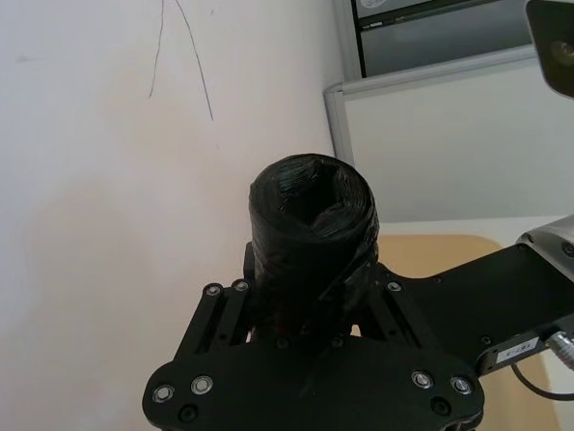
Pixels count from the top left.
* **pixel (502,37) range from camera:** 1.031 m.
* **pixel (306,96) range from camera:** 0.670 m.
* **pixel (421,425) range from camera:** 0.096 m.
